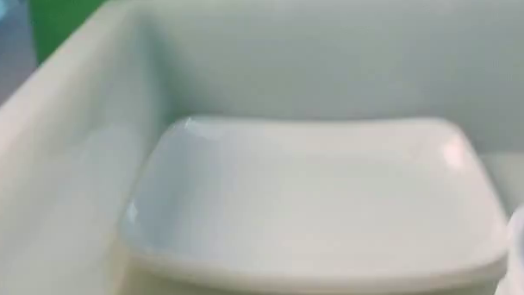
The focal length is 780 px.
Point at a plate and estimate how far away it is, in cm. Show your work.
Pixel: (319, 209)
Endpoints: (128, 205), (502, 208)
Size in the image = sqrt((502 - 128)^2 + (208 - 205)^2) = 374 px
Real size ≈ 23.4 cm
Distance = focal length * real size / size in the image = 780 * 23.4 / 374 = 48.8 cm
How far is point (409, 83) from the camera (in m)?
0.614
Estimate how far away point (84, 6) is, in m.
0.652
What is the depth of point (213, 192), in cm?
54.2
